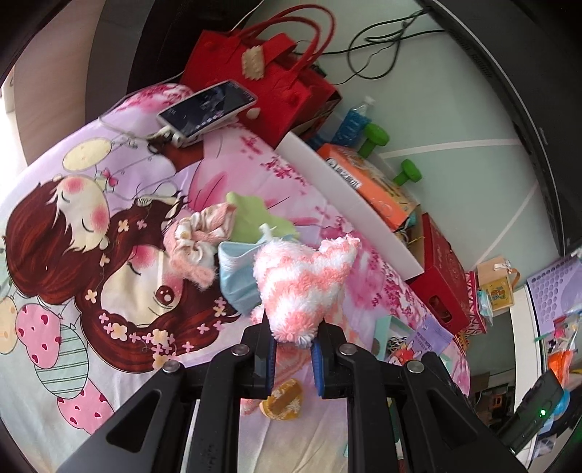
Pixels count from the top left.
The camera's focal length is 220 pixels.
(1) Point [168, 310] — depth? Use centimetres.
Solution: Around 18.3cm.
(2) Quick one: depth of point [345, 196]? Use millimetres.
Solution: Around 401mm.
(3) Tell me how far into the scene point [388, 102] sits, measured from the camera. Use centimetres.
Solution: Around 47.9cm.
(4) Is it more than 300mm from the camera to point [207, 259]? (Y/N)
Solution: N.
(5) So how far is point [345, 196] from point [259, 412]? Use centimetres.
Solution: Around 36.9cm.
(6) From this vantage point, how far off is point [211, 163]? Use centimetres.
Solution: Around 28.1cm.
